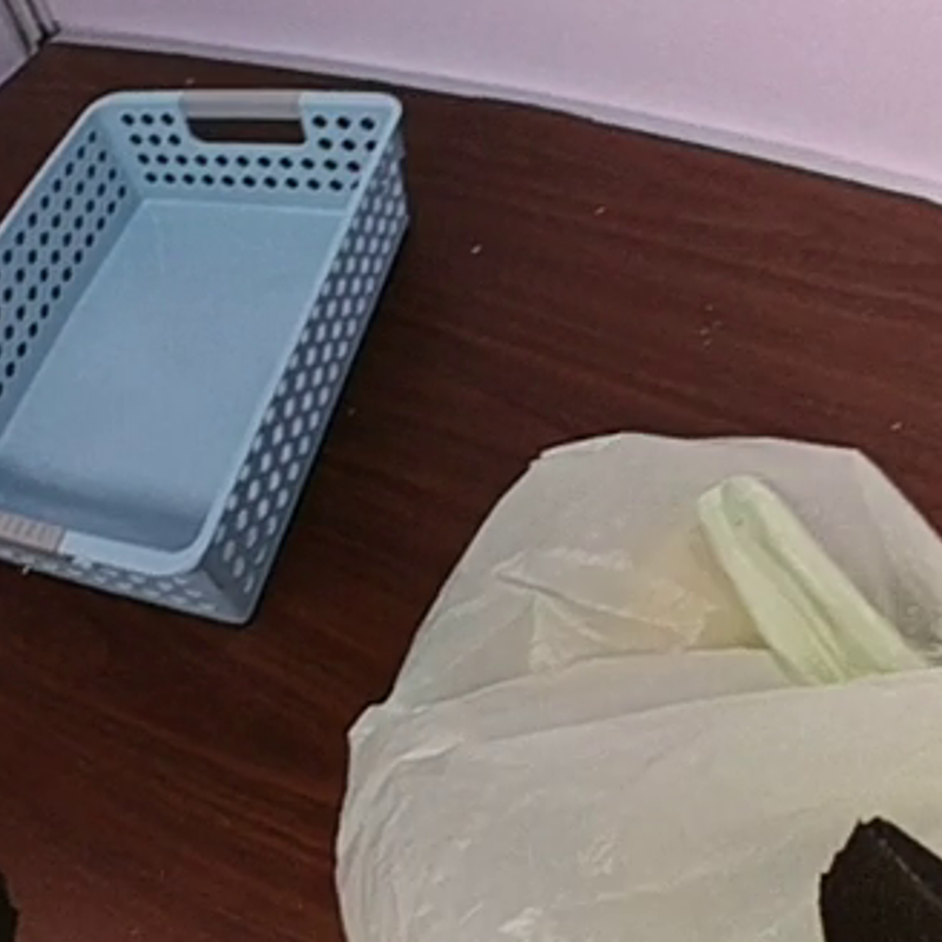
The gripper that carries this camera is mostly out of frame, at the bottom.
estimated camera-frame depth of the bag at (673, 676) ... 27.0 cm
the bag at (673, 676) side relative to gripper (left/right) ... right
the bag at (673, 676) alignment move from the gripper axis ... right 7.7 cm, then down 10.0 cm
